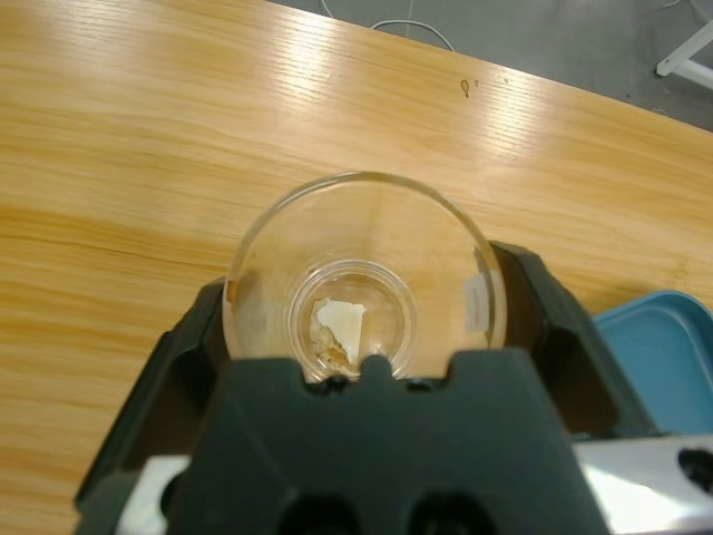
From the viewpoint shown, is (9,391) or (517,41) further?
(517,41)

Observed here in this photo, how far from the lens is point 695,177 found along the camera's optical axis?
215 mm

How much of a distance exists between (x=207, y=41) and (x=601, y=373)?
9.36 inches

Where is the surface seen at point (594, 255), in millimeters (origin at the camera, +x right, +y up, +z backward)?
(134, 19, -192)

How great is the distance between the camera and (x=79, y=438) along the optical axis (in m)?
0.140

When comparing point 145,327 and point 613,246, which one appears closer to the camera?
point 145,327

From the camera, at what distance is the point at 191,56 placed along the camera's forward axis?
18.1cm

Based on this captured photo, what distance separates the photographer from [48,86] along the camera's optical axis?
16.7 centimetres

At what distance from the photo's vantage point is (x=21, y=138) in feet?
0.524

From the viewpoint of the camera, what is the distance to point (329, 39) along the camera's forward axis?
0.639 ft

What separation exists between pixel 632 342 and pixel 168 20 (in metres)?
0.317

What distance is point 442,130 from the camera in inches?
7.64

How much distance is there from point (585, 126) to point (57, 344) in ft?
1.027

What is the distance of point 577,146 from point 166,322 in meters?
0.253

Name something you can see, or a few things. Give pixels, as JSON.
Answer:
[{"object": "thin brownish trace", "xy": [335, 354]}, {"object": "glass", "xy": [362, 280]}]

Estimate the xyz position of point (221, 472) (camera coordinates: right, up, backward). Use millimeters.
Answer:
(-19, -24, -44)

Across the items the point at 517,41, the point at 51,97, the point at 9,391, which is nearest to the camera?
the point at 9,391

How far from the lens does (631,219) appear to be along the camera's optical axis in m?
0.200
